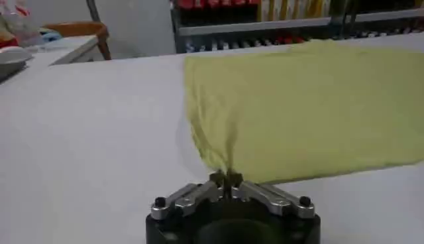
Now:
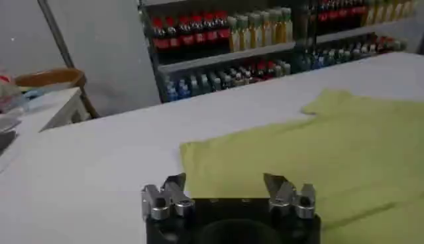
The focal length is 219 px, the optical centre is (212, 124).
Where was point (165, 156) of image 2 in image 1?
[156, 98]
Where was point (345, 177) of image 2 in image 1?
[342, 138]
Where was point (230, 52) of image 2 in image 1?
[257, 21]
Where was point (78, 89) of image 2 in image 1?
[95, 36]
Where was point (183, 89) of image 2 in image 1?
hidden
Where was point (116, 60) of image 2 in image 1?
[141, 20]
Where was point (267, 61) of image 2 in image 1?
[296, 37]
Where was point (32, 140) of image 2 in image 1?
[38, 72]
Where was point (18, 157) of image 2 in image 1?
[22, 83]
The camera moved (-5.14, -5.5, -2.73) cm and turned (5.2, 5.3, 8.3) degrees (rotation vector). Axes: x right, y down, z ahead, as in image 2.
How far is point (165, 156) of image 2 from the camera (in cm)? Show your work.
Same point in image 1: (156, 98)
Lens distortion: small
Corrected for the turn = (156, 98) rotated by (-5.2, -5.3, -8.3) degrees = (132, 128)
Shift in x = 132 − 165 = -33 px
Pixels from centre = 132 − 212 = -80 px
Depth = (focal length × move right − pixels from centre × move ahead) / shift = (219 × (-5.14) − (-80) × (-2.73)) / (-33) = (-1125.66 − 218.4) / (-33) = -1344.06 / (-33) = 40.7 cm
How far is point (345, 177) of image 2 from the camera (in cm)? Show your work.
Same point in image 1: (342, 138)
Lens distortion: small
Corrected for the turn = (342, 138) rotated by (-5.2, -5.3, -8.3) degrees = (319, 140)
Shift in y = 140 − 177 = -37 px
Pixels from centre = 140 − 124 = 16 px
Depth = (focal length × move down − pixels from centre × move ahead) / shift = (219 × (-5.5) − 16 × (-2.73)) / (-37) = (-1204.5 − (-43.68)) / (-37) = -1160.82 / (-37) = 31.4 cm
